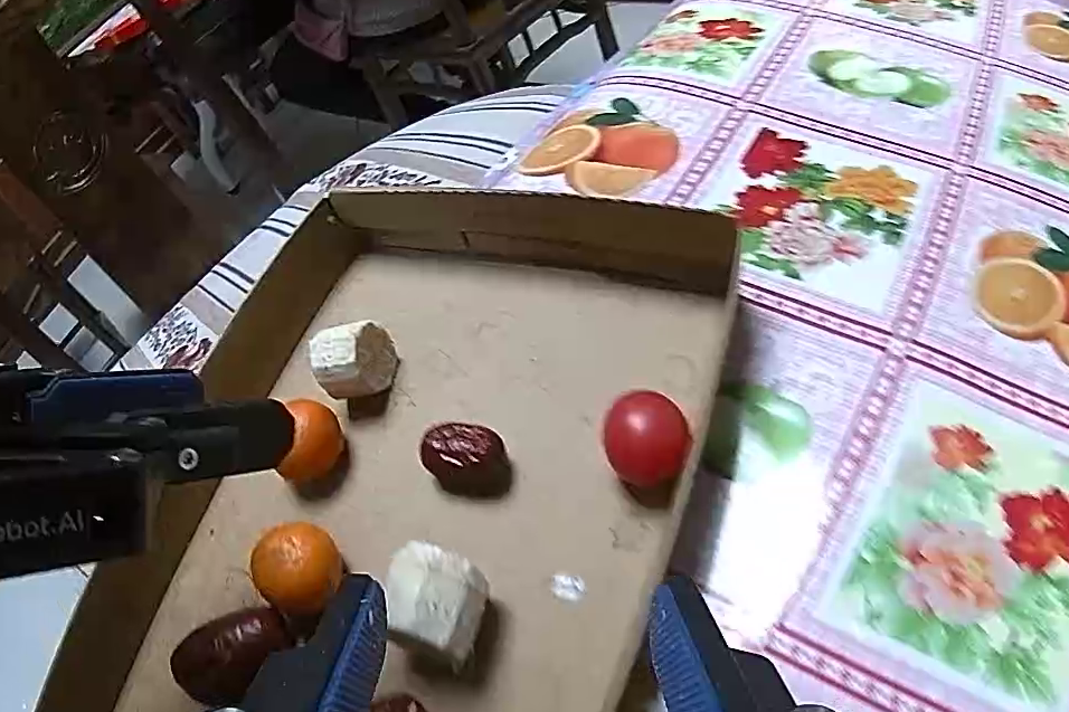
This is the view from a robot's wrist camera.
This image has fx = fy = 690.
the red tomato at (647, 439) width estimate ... 29 mm.
